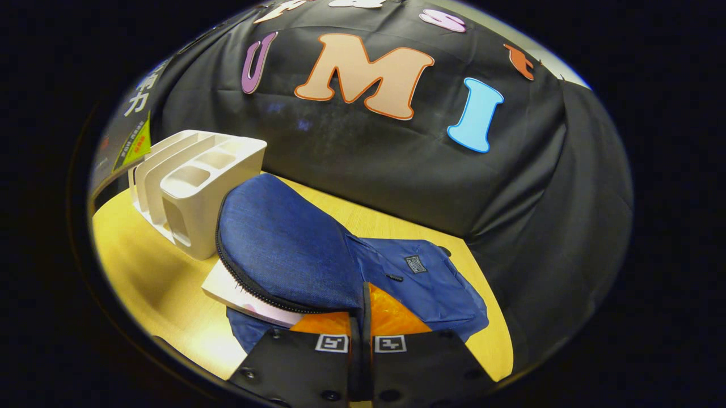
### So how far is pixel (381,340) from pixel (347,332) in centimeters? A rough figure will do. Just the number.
2

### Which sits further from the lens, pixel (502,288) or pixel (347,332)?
pixel (502,288)

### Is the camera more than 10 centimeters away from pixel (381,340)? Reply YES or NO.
NO

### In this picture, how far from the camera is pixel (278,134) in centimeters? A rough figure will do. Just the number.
54

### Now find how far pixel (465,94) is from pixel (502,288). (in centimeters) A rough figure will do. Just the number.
99

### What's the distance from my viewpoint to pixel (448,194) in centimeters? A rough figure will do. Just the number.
58

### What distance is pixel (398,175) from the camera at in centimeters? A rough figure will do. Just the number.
57

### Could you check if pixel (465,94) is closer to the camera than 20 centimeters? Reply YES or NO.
NO

